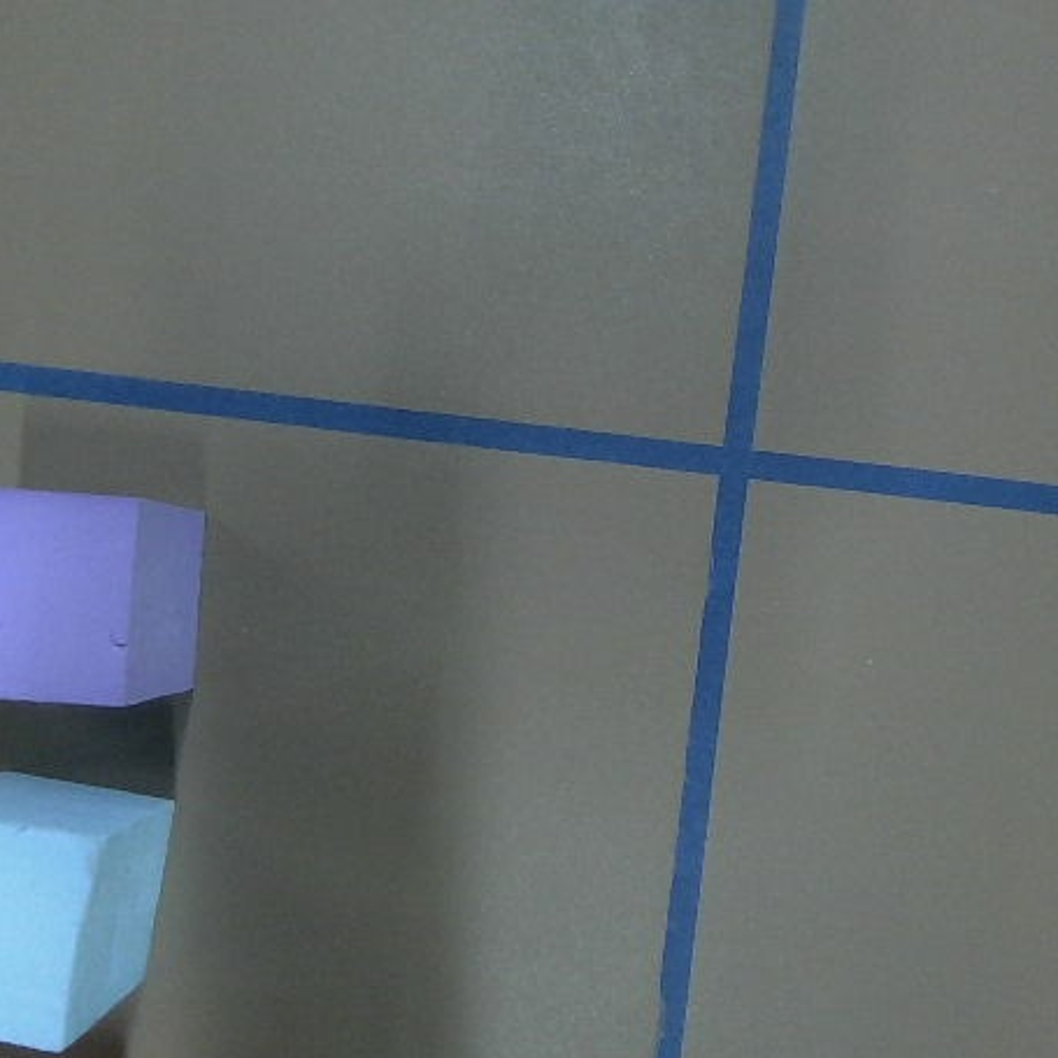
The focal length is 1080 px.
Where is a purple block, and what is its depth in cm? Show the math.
Location: (56, 594)
Edge pixels: (52, 700), (67, 493)
Apparent size = sqrt((67 - 52)**2 + (700 - 493)**2) = 208 px
Physical size ~ 5.9 cm
Distance = focal length * physical size / apparent size = 1080 * 5.9 / 208 = 30.6 cm
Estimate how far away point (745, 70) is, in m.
0.372
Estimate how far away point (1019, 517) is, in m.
0.369
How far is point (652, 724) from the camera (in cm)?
36.7
